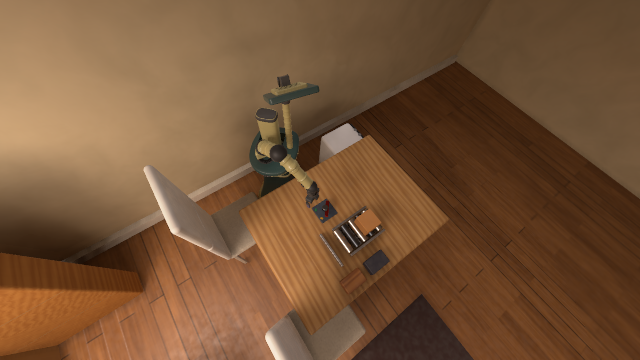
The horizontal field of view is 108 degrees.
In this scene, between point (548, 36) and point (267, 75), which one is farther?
point (548, 36)

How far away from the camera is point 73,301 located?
161.8 centimetres

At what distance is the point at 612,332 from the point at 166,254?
4.406m

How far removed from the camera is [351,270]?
5.440ft

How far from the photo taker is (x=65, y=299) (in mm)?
1545

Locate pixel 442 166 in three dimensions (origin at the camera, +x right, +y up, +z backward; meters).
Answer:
(1.561, 0.172, -2.999)

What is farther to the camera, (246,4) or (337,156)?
(337,156)

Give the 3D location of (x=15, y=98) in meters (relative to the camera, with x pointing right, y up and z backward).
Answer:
(-1.494, 0.400, -1.154)

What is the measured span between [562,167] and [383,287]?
2944 millimetres

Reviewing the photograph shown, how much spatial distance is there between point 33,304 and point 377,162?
8.106 ft

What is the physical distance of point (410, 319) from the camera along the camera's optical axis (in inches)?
86.75

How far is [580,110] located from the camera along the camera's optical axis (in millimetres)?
2990

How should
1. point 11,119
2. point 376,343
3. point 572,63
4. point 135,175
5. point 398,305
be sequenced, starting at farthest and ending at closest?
point 572,63
point 398,305
point 376,343
point 135,175
point 11,119

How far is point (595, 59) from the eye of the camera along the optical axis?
267.4 cm

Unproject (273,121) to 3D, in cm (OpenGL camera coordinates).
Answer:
(-30.9, 38.9, -156.4)

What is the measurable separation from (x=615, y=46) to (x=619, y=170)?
1519mm

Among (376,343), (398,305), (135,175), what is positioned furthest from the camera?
(398,305)

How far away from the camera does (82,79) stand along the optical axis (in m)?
1.252

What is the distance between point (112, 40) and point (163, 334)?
88.85 inches

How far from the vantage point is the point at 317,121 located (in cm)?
293.7

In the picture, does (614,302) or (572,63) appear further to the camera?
(572,63)

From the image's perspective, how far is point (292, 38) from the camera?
1.817 m

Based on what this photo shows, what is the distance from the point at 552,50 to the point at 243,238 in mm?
4218
